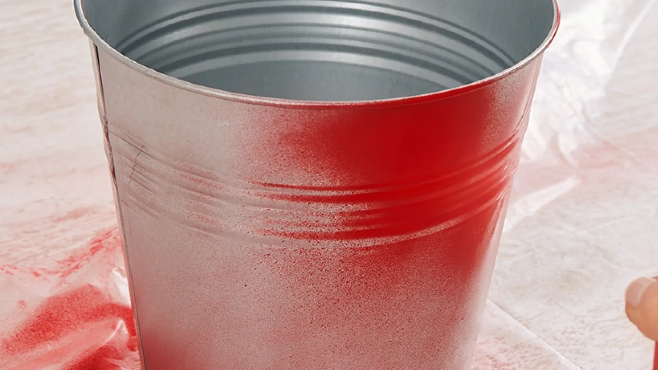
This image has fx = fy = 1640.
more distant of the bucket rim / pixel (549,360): pixel (549,360)
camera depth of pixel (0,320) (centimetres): 76.4
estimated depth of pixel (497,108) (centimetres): 62.7
